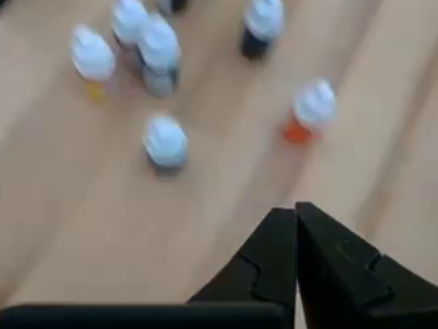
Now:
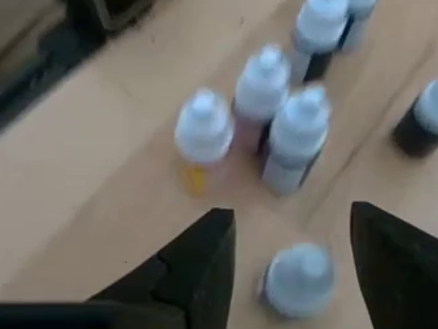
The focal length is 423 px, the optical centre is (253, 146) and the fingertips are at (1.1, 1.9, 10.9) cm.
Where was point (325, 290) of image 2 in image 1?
[180, 137]
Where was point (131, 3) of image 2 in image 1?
out of view
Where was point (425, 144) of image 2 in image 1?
[258, 50]
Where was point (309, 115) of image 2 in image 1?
[160, 38]
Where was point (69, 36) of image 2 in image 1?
out of view
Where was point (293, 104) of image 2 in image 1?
[149, 31]
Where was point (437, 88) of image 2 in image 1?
[252, 10]
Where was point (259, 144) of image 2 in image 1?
[140, 62]
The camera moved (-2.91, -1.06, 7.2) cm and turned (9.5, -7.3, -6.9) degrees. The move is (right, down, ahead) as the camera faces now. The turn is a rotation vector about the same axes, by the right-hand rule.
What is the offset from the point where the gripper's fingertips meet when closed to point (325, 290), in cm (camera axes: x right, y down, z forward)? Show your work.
Same point in image 1: (180, 137)
Lens distortion: small
With the camera's turn undone = (180, 137) rotated by (-9.5, 7.3, 6.9) degrees = (232, 202)
Shift in x = 232 - 325 = -93 px
Pixels from centre = 232 - 253 = -21 px
Depth = (focal length × move right - pixels from centre × move ahead) / shift = (423 × (-2.91) - (-21) × 7.2) / (-93) = (-1230.93 - (-151.2)) / (-93) = -1079.73 / (-93) = 11.6 cm
Right of the camera = (x - centre x) × depth / focal length = (325 - 253) × 11.6 / 423 = 2.0 cm
Down from the camera = (y - centre y) × depth / focal length = (290 - 146) × 11.6 / 423 = 3.9 cm
From the fingertips = (right, down, depth) - fingertips = (2.0, 3.9, 11.6) - (1.1, 1.9, 10.9) = (0.9, 2.0, 0.7) cm
If I closed now, would that point be between the fingertips? no
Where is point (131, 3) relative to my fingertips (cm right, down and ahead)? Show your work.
Same point in image 1: out of view, so can't triangulate
Depth ≈ 17.4 cm
Right of the camera = (x - centre x) × depth / focal length = (131 - 253) × 17.4 / 423 = -5.0 cm
Down from the camera = (y - centre y) × depth / focal length = (3 - 146) × 17.4 / 423 = -5.9 cm
From the fingertips = (right, down, depth) - fingertips = (-5.0, -5.9, 17.4) - (1.1, 1.9, 10.9) = (-6.1, -7.8, 6.5) cm
If I closed now, would that point be between the fingertips? no
